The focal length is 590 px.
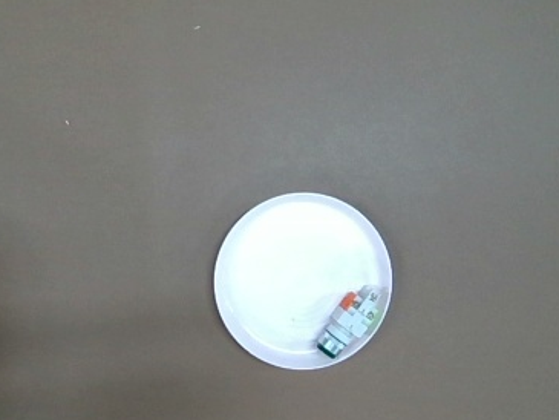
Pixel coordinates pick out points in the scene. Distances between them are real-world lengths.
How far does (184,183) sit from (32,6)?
241mm

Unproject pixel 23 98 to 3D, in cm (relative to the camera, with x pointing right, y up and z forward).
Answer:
(-26.9, 11.6, 61.5)

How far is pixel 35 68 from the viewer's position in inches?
24.26

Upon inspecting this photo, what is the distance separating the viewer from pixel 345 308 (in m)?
0.608

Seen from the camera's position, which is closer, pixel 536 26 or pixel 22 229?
pixel 22 229

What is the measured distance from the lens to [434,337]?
640 millimetres

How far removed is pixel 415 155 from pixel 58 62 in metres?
0.385

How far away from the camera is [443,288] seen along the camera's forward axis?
64.2 cm

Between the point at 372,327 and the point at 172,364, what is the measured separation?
0.707ft

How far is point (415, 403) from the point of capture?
63.7cm

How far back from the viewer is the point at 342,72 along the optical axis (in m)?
0.639

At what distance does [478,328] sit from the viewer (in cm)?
64.3

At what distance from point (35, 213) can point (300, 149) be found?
0.288 m

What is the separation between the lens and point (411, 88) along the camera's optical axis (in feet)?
2.112

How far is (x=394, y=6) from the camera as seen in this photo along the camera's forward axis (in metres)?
0.644

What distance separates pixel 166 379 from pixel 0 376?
0.594 feet

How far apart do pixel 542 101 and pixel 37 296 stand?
1.872 ft

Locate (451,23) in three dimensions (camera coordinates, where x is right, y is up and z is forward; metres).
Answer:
(0.175, 0.189, 0.648)

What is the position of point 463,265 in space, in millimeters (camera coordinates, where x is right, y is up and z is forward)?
(194, -61, 644)
